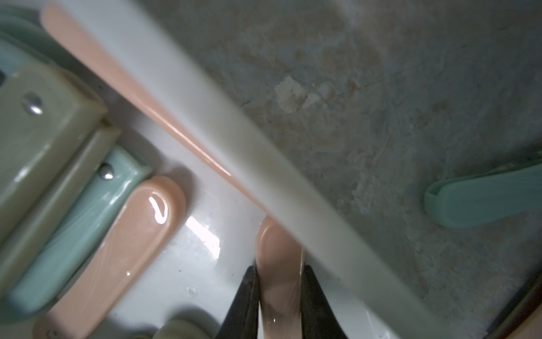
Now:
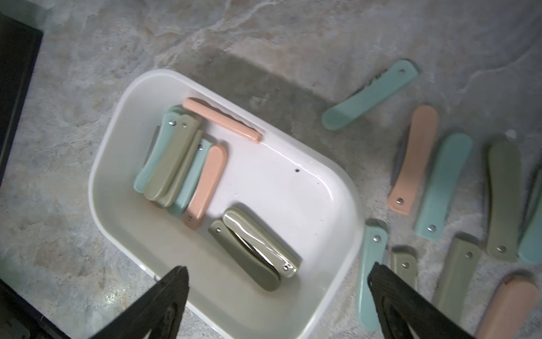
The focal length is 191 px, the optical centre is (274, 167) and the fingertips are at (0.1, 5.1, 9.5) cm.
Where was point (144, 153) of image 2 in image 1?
out of view
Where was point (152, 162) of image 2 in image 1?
out of view
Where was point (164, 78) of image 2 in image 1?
out of view
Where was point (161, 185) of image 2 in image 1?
out of view
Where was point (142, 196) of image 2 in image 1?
out of view
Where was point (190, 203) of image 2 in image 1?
[59, 301]
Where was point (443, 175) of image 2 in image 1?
out of view
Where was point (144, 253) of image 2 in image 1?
out of view
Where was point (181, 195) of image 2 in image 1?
[30, 279]
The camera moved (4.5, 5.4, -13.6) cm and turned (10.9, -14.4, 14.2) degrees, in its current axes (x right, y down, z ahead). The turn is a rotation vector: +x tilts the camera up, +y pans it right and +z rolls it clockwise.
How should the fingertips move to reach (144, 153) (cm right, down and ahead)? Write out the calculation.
In image 1: out of view, so can't triangulate
Estimated depth ≈ 22.5 cm
Right of the camera ≈ -15.4 cm
Down from the camera ≈ -1.5 cm
From the fingertips = (right, down, depth) - fingertips = (-15.4, -1.5, 22.5) - (0.1, 5.1, 9.5) = (-15.5, -6.6, 13.0) cm
Between the fingers? no
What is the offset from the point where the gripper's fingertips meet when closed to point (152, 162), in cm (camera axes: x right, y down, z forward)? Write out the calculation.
In image 1: out of view, so can't triangulate
Estimated depth ≈ 21.9 cm
Right of the camera = (x - centre x) × depth / focal length = (152 - 274) × 21.9 / 191 = -14.0 cm
Down from the camera = (y - centre y) × depth / focal length = (162 - 167) × 21.9 / 191 = -0.6 cm
From the fingertips = (right, down, depth) - fingertips = (-14.0, -0.6, 21.9) - (0.1, 5.1, 9.5) = (-14.1, -5.7, 12.4) cm
Between the fingers? no
